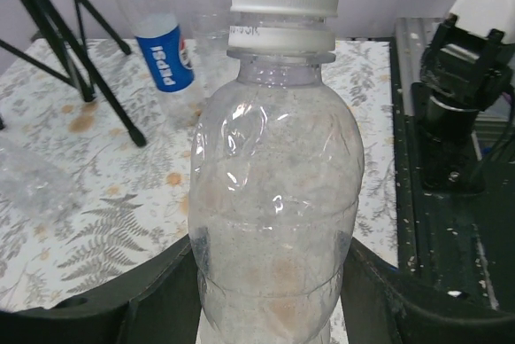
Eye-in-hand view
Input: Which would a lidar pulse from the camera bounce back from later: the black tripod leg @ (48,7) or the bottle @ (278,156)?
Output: the black tripod leg
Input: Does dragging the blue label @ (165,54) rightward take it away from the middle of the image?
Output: no
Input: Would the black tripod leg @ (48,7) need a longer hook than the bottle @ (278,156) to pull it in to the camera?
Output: yes
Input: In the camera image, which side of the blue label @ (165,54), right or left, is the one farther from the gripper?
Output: left
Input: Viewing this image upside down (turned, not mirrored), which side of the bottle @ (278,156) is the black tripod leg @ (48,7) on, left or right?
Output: right
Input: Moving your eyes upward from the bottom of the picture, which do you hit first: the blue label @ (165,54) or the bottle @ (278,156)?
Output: the bottle
